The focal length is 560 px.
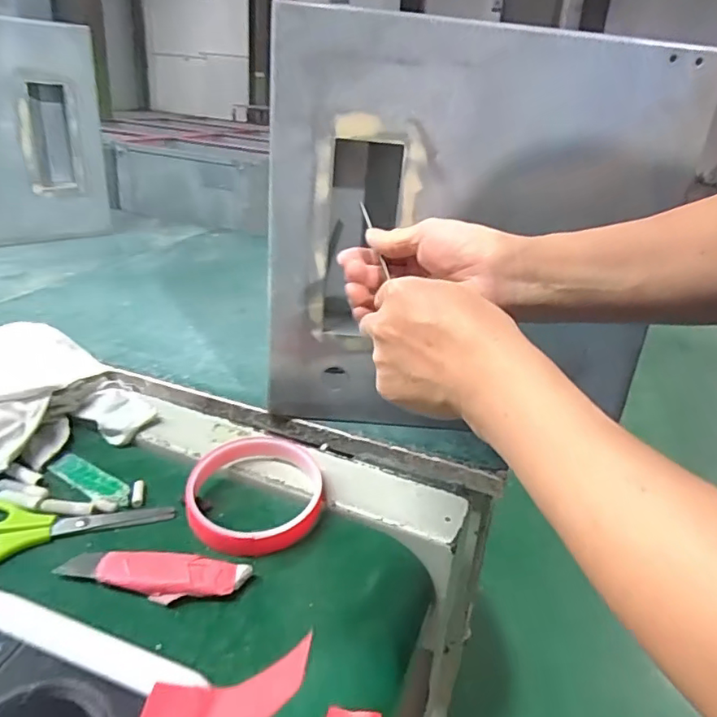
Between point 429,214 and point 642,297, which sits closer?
point 642,297

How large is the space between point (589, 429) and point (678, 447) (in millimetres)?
1611

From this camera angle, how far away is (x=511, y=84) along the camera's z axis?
1.165 feet

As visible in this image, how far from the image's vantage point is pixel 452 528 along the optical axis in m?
0.359

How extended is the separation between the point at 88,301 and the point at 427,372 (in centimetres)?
55.0

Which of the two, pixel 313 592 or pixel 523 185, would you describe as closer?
pixel 313 592

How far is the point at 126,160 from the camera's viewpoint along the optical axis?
1.885 m

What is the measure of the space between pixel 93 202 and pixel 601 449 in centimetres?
91.1

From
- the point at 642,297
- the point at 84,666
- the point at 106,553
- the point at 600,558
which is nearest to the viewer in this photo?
the point at 84,666

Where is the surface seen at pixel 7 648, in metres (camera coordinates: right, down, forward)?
(-0.076, 0.063, 0.130)

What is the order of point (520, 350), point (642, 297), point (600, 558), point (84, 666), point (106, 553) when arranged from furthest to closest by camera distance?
point (106, 553) > point (642, 297) > point (520, 350) > point (600, 558) > point (84, 666)

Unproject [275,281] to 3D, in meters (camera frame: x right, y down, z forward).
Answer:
(-0.063, -0.060, 0.429)

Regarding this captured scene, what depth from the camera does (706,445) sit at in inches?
60.76

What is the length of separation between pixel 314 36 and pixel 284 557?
33.2cm

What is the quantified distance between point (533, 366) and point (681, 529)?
0.085 m

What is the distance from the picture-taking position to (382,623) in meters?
0.324

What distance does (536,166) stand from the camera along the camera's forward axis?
0.387 metres

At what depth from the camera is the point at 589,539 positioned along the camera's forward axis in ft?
0.633

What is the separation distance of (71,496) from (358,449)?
211 mm

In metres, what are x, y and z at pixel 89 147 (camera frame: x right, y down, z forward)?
(-0.438, -0.346, 0.908)

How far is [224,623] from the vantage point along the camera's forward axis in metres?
0.305

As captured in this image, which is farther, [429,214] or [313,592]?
[429,214]

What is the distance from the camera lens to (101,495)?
0.380m
